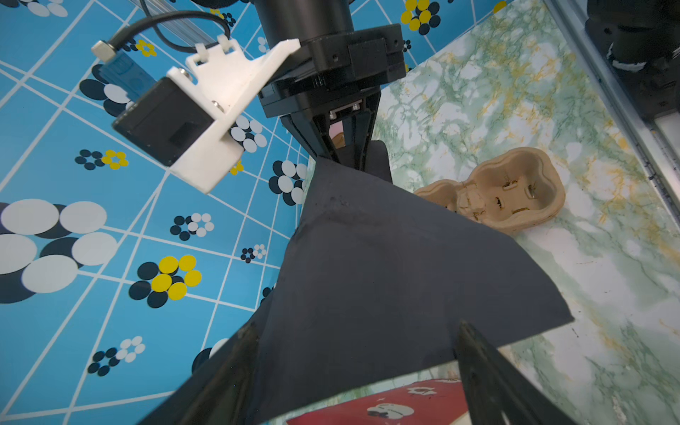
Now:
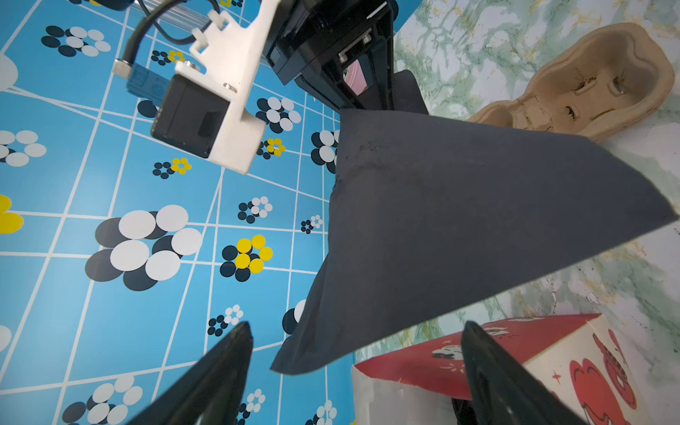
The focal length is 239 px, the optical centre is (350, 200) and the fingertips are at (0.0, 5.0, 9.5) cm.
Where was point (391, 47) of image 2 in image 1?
[373, 120]
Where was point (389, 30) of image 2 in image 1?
[375, 106]
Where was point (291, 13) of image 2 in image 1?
[298, 66]
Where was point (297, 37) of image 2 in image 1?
[296, 85]
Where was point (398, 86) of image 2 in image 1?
[372, 152]
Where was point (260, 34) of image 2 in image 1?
[265, 73]
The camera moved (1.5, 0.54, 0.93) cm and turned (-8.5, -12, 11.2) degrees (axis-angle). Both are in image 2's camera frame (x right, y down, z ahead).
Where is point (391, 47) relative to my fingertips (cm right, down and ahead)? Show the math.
Match in image 1: (373, 120)
Lens distortion: small, but non-square pixels can throw off triangulation
Estimated depth ≈ 16.0 cm
Right of the camera ≈ 2.7 cm
Down from the camera ≈ -9.5 cm
Offset = (right, down, depth) − fingertips = (2.7, -9.5, 16.0) − (0.0, 5.0, 9.5) = (2.7, -14.5, 6.5) cm
Between the fingers? no
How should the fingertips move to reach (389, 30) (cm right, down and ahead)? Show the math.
Match in image 1: (375, 106)
Lens distortion: small, but non-square pixels can throw off triangulation
Estimated depth ≈ 15.5 cm
Right of the camera ≈ 2.5 cm
Down from the camera ≈ -10.3 cm
Offset = (right, down, depth) − fingertips = (2.5, -10.3, 15.5) − (0.0, 5.0, 9.5) = (2.5, -15.3, 6.0) cm
Between the fingers? no
